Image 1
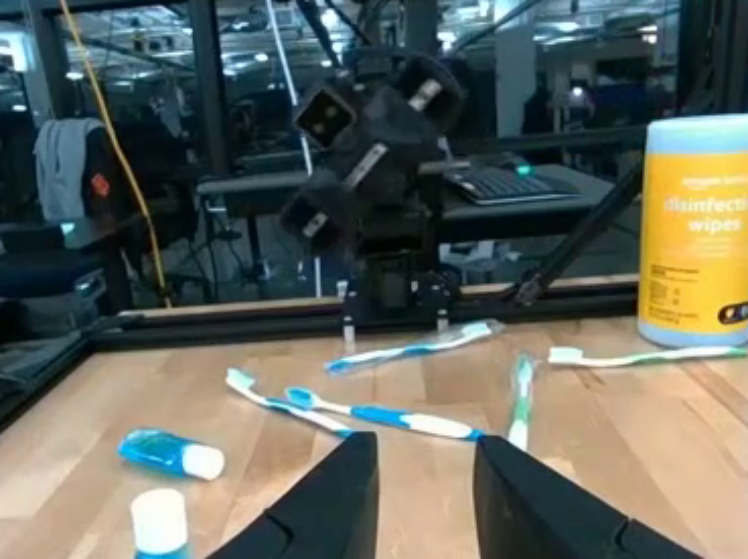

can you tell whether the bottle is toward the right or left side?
Left.
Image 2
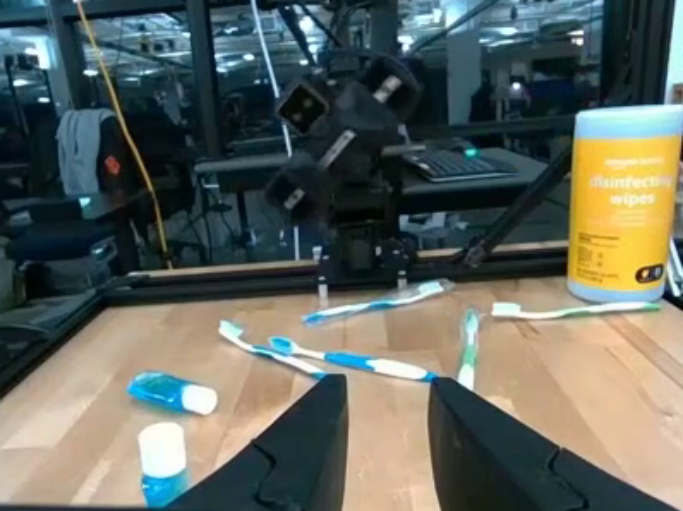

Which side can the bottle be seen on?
Left.
